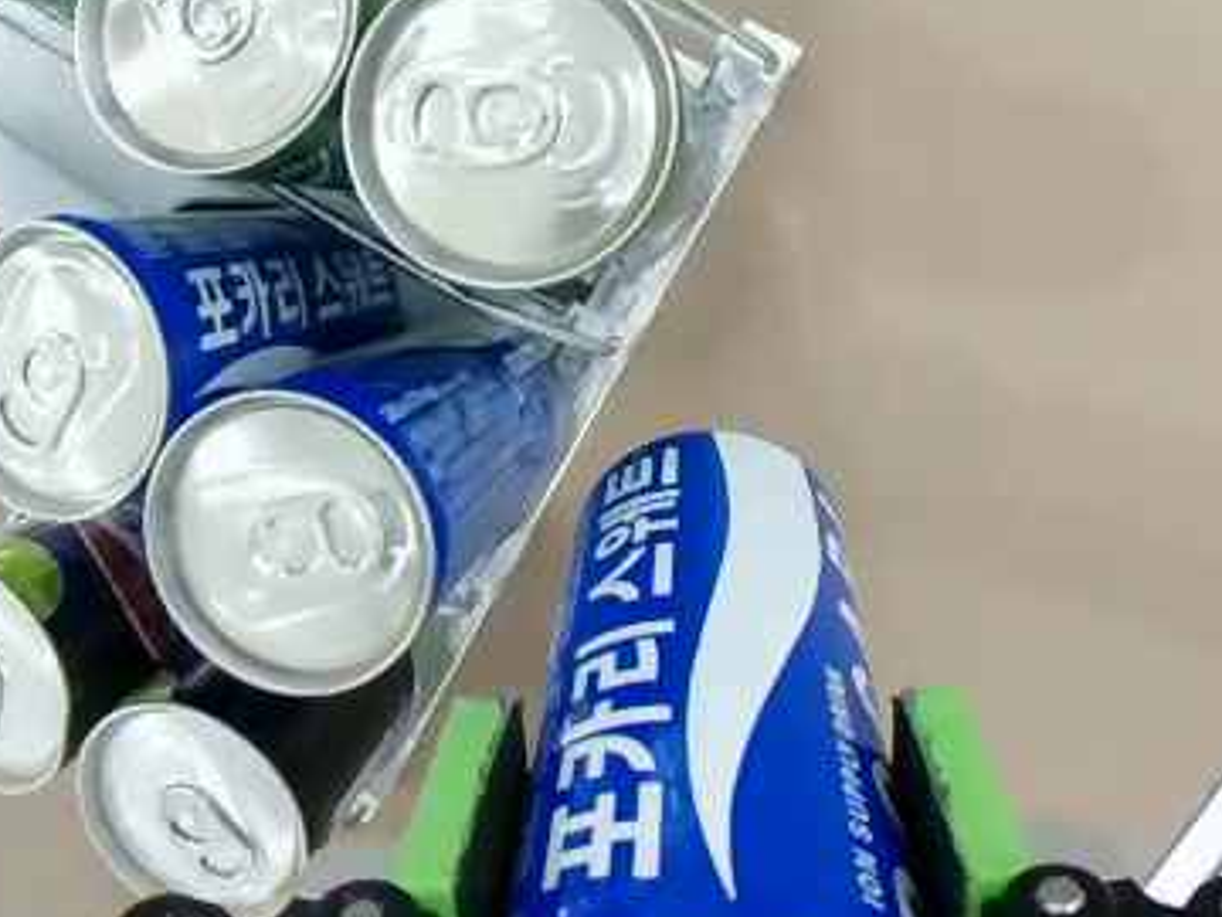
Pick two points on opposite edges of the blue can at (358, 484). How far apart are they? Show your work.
Real size ~ 4.7 cm
Edges: (321, 369), (409, 640)
Size in the image = sqrt((409 - 321)**2 + (640 - 369)**2) = 285 px
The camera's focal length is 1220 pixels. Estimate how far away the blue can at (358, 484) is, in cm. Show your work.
Distance = focal length * real size / size in the image = 1220 * 4.7 / 285 = 20.1 cm
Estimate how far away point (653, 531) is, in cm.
17.6
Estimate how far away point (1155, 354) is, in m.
0.324
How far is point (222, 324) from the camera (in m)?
0.208
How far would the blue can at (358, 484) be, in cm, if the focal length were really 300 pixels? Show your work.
Distance = focal length * real size / size in the image = 300 * 4.7 / 285 = 4.9 cm
